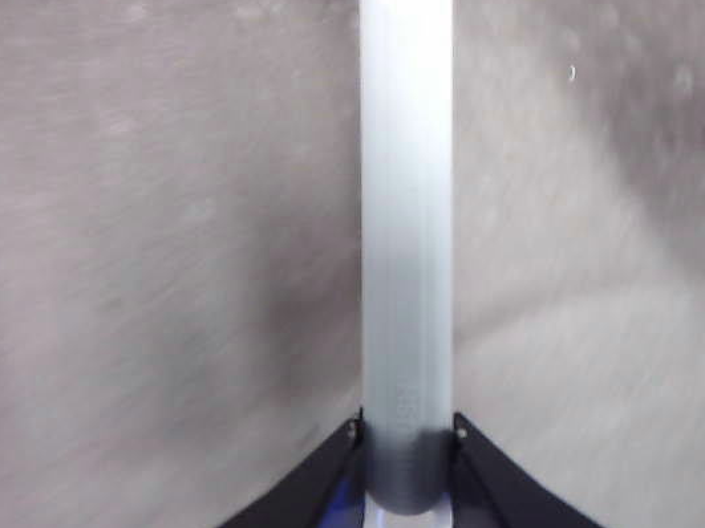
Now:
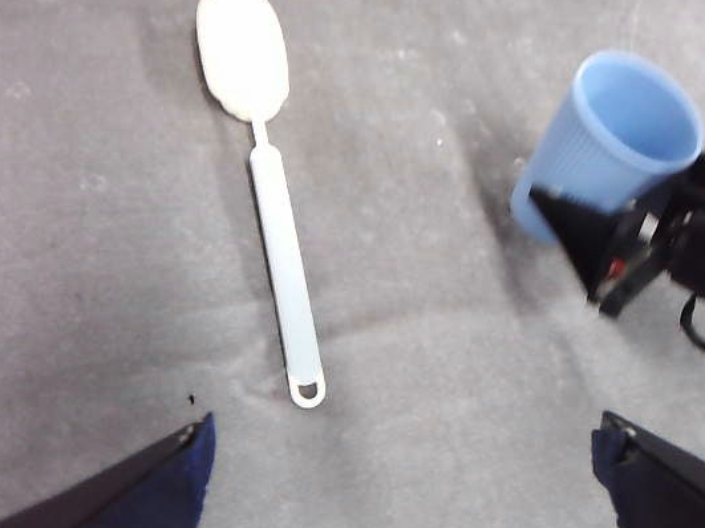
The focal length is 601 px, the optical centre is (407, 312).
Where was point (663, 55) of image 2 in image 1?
out of view
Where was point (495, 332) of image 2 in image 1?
[655, 317]
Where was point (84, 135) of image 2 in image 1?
[188, 169]
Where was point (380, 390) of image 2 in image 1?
[513, 406]
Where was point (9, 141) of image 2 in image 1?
[121, 189]
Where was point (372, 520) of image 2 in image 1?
out of view
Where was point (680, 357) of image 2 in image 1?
out of view
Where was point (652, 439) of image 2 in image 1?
on the gripper
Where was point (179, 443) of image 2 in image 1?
on the gripper
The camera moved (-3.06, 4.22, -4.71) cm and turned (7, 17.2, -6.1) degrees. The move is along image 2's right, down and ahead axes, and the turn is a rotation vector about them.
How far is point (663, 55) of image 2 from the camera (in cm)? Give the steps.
Same point in image 1: out of view, so can't triangulate
Depth by eye ≈ 69.4 cm
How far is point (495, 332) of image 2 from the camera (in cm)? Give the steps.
Same point in image 1: (655, 317)
Lens distortion: small
With the camera's turn undone = (655, 317) rotated by (-7, -17.2, 6.1) degrees = (458, 404)
Parallax in y = 404 - 332 = 72 px
Pixels from centre = 404 - 312 = 92 px
Depth = (focal length × move down - pixels from centre × move ahead) / parallax = (601 × 4.22 - 92 × (-4.71)) / 72 = (2536.22 - (-433.32)) / 72 = 2969.54 / 72 = 41.2 cm
